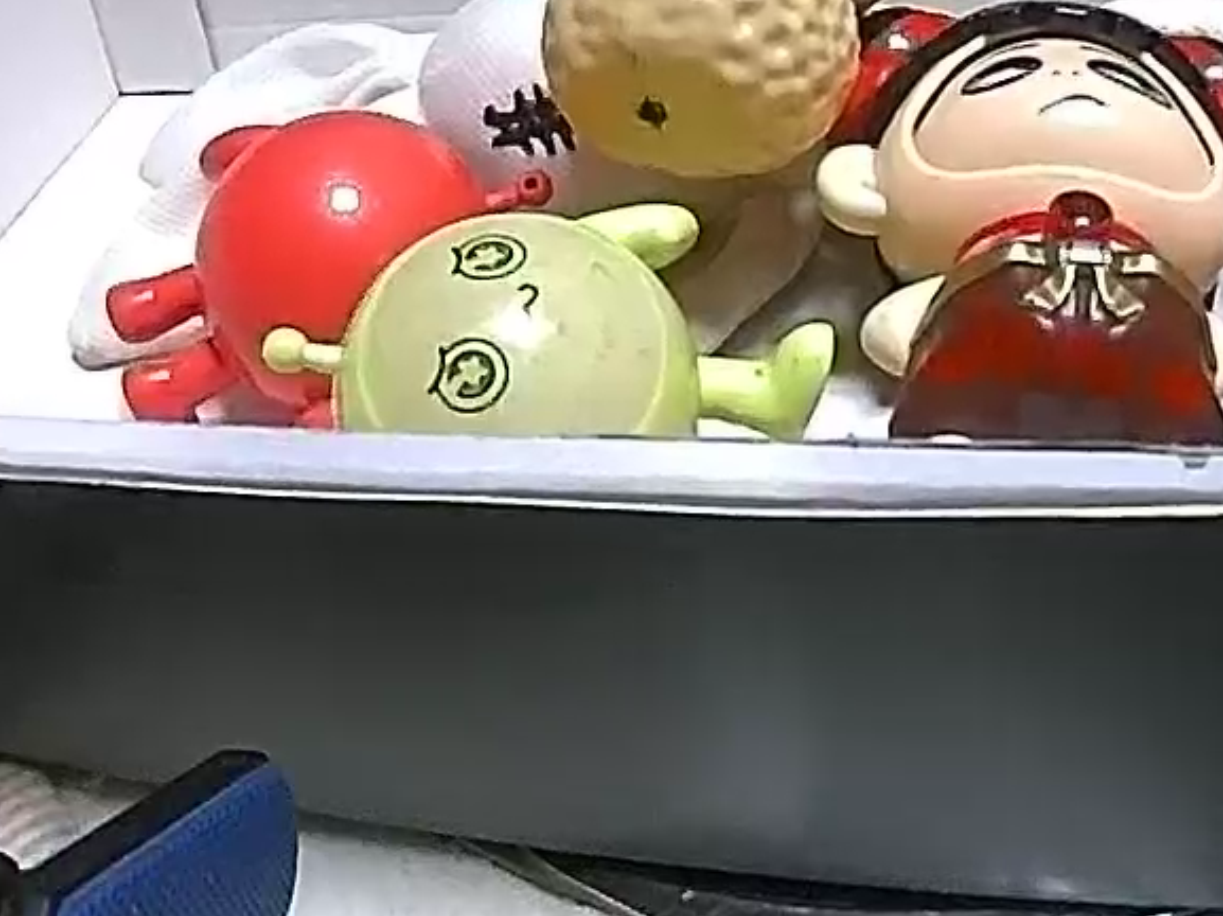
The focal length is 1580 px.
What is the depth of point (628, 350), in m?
0.195
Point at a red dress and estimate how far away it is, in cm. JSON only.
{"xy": [1056, 329], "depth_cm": 18.6}
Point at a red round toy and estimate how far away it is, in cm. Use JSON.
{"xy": [314, 206], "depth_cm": 22.6}
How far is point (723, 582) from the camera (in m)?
0.146
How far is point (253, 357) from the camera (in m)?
0.228
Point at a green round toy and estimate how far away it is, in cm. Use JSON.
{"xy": [513, 321], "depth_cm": 19.0}
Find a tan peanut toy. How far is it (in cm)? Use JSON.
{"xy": [702, 32], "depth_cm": 20.7}
